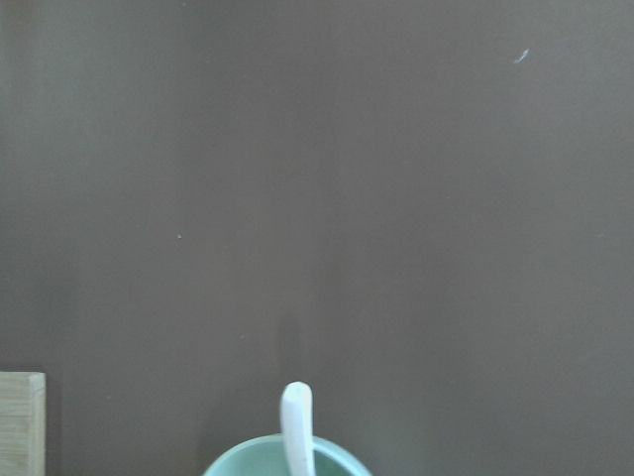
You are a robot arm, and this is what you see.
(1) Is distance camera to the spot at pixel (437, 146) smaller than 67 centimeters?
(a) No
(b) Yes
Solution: (b)
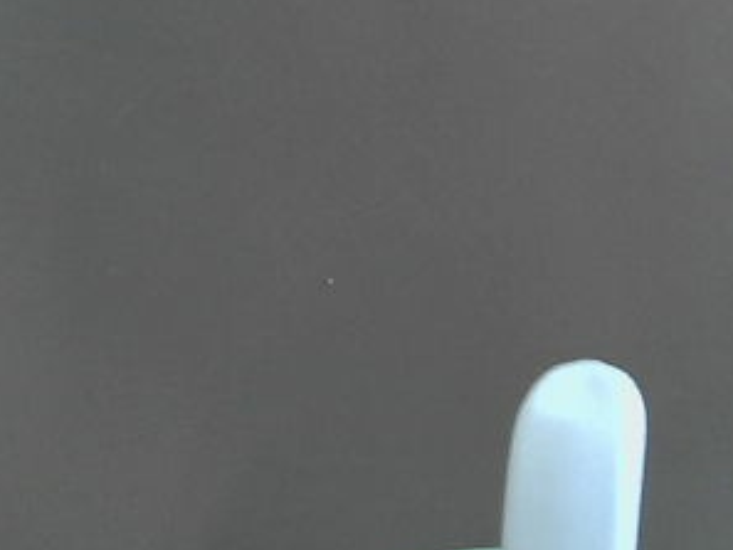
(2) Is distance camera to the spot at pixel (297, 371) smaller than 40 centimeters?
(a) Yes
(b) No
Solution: (a)
